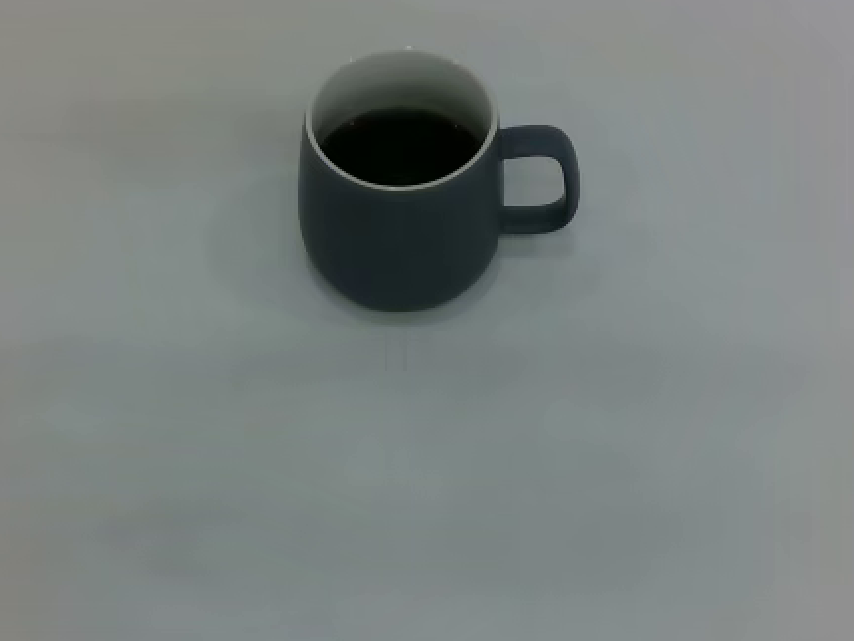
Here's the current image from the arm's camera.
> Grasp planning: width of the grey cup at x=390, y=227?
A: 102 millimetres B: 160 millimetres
A: 102 millimetres
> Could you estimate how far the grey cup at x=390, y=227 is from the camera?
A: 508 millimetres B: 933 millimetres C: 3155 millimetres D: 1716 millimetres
A: 508 millimetres
